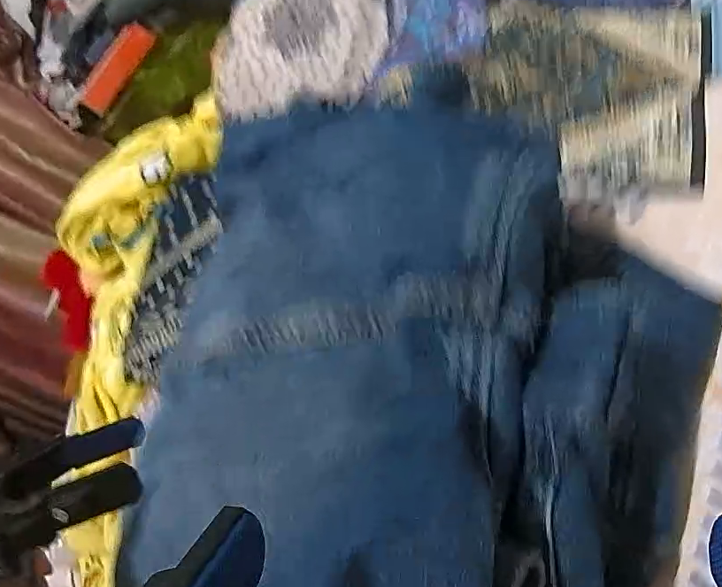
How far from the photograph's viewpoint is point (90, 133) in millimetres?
1682

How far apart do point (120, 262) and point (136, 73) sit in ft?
3.457

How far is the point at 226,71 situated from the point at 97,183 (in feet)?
0.711

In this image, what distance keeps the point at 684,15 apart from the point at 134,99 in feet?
5.124

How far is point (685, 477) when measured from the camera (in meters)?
0.155

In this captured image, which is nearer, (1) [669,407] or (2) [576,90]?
(1) [669,407]

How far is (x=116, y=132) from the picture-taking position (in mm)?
1660

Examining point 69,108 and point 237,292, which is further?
point 69,108

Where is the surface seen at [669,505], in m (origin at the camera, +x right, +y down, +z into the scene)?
(0.103, 0.071, 0.153)

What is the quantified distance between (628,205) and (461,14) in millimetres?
250

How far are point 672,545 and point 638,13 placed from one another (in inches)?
13.39

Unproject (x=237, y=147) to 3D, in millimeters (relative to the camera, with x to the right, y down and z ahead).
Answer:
(-66, -75, 271)

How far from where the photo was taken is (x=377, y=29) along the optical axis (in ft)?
1.796

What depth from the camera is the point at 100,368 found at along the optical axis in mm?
603

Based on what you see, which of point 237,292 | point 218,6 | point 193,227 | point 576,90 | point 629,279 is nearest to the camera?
point 629,279

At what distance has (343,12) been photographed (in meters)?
0.558

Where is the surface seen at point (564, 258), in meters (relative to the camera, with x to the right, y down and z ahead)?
(0.082, -0.016, 0.211)

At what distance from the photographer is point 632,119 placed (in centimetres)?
25.4

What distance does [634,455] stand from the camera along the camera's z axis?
15.8cm

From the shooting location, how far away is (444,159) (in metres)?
0.204

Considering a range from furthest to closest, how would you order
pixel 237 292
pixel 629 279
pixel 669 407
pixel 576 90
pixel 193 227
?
pixel 193 227 > pixel 576 90 > pixel 237 292 > pixel 629 279 > pixel 669 407

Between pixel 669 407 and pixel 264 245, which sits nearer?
pixel 669 407

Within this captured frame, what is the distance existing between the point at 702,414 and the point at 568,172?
14.8 centimetres
